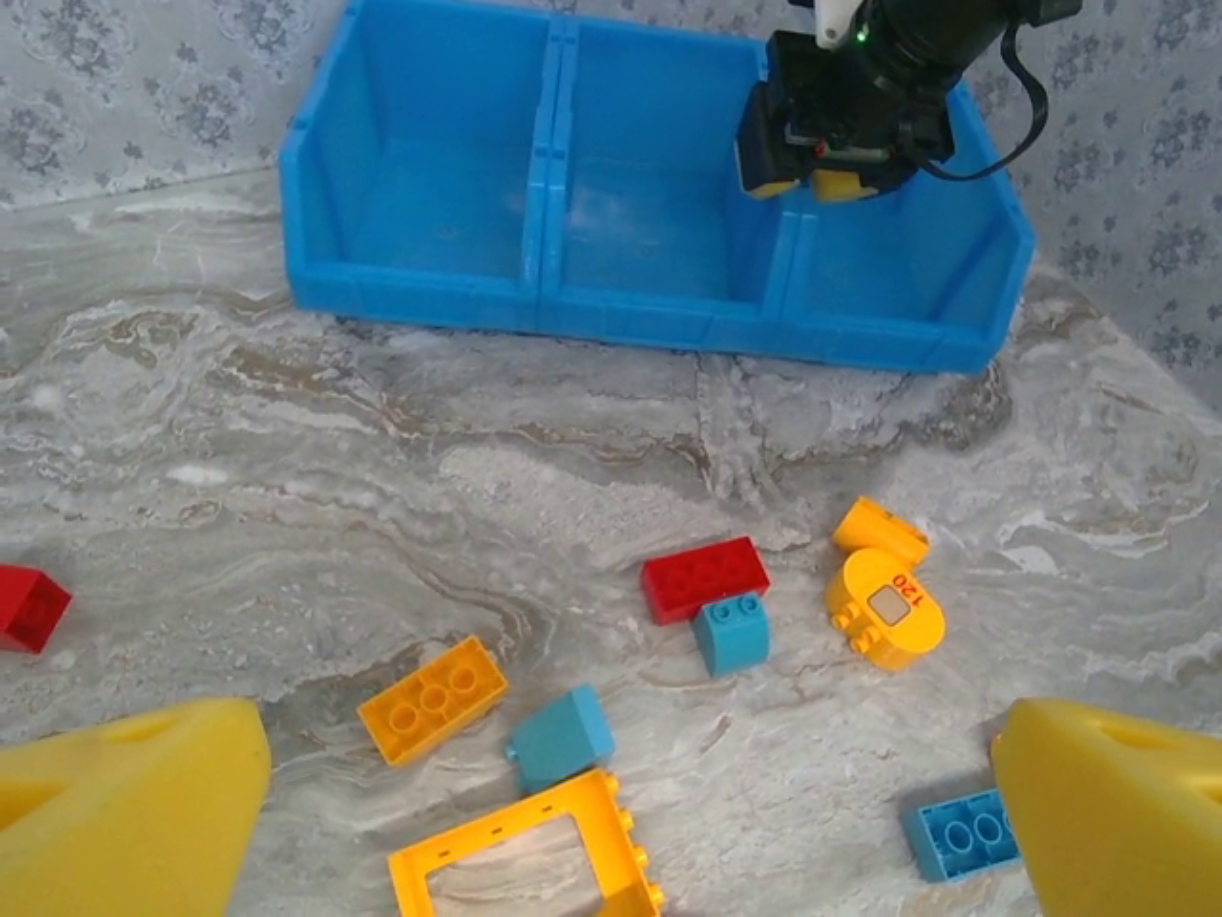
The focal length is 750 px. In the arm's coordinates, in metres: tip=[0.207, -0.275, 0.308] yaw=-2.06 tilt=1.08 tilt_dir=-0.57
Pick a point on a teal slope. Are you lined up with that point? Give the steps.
Teal slope: pixel (564, 734)
Spot straight below the gripper: below the image
Offset right in the image ≈ 0.007 m
Offset up in the image ≈ 0.072 m
Image right, in the arm's axes = (cos(yaw), sin(yaw)) = (cos(-2.06), sin(-2.06)) = (-0.470, -0.883)
Image up, in the arm's axes = (-sin(yaw), cos(yaw)) = (0.883, -0.470)
Move = offset right × image right + offset up × image up = 0.007 × (-0.470, -0.883) + 0.072 × (0.883, -0.470) = (0.060, -0.040) m
Target = tip + move = (0.207, -0.275) + (0.060, -0.040) = (0.267, -0.315) m
Length of the move = √(0.060² + (-0.040)²) = 0.072 m
Lined up (within 0.02 m)? 0.072 ≥ 0.02, so no
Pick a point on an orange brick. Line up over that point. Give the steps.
Orange brick: pixel (434, 698)
Spot straight below the gripper: below the image
Offset right in the image ≈ -0.054 m
Offset up in the image ≈ 0.091 m
Image right, in the arm's axes = (cos(yaw), sin(yaw)) = (cos(-2.06), sin(-2.06)) = (-0.470, -0.883)
Image up, in the arm's axes = (-sin(yaw), cos(yaw)) = (0.883, -0.470)
Move = offset right × image right + offset up × image up = -0.054 × (-0.470, -0.883) + 0.091 × (0.883, -0.470) = (0.106, 0.005) m
Target = tip + move = (0.207, -0.275) + (0.106, 0.005) = (0.313, -0.270) m
Length of the move = √(0.106² + 0.005²) = 0.106 m
Already lined up (within 0.02 m)? 0.106 ≥ 0.02, so no
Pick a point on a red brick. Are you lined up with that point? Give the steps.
Red brick: pixel (705, 579)
Spot straight below the gripper: below the image
Offset right in the image ≈ 0.081 m
Offset up in the image ≈ 0.161 m
Image right, in the arm's axes = (cos(yaw), sin(yaw)) = (cos(-2.06), sin(-2.06)) = (-0.470, -0.883)
Image up, in the arm's axes = (-sin(yaw), cos(yaw)) = (0.883, -0.470)
Move = offset right × image right + offset up × image up = 0.081 × (-0.470, -0.883) + 0.161 × (0.883, -0.470) = (0.104, -0.147) m
Target = tip + move = (0.207, -0.275) + (0.104, -0.147) = (0.311, -0.422) m
Length of the move = √(0.104² + (-0.147)²) = 0.180 m
Lined up (within 0.02 m)? 0.180 ≥ 0.02, so no
